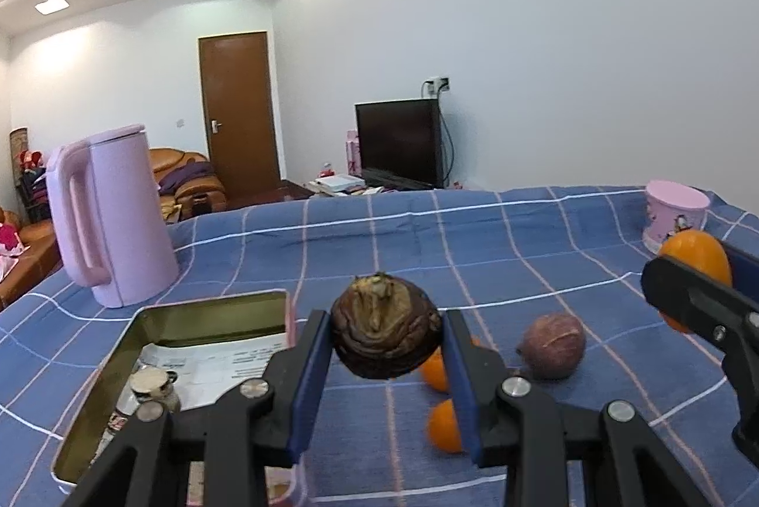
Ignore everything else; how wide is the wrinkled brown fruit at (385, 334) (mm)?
35
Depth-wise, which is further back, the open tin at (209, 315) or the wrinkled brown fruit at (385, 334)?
open tin
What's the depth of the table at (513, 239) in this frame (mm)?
444
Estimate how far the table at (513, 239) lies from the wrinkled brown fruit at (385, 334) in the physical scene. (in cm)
37.7
